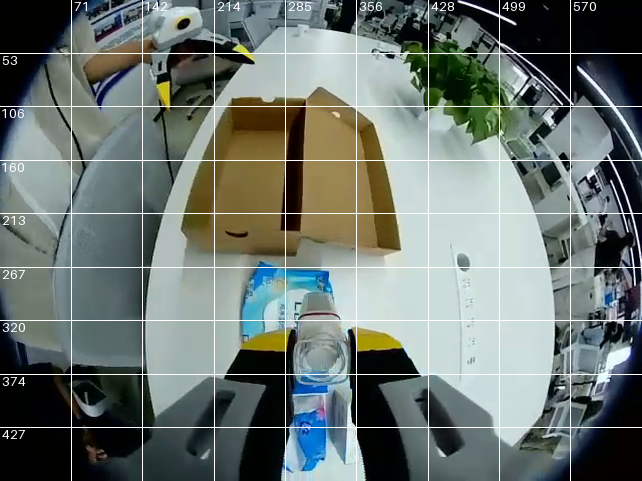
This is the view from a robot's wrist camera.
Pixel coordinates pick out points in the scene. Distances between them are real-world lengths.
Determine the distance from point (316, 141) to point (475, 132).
44 cm

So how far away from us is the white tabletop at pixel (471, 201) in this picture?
45 cm

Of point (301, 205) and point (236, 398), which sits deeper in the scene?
point (301, 205)

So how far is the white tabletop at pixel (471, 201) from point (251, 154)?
54 cm

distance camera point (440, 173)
46 cm

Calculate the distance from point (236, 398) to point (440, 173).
57 cm

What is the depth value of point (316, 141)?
32 cm

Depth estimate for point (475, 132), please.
40 cm

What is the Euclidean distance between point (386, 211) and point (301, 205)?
16 cm

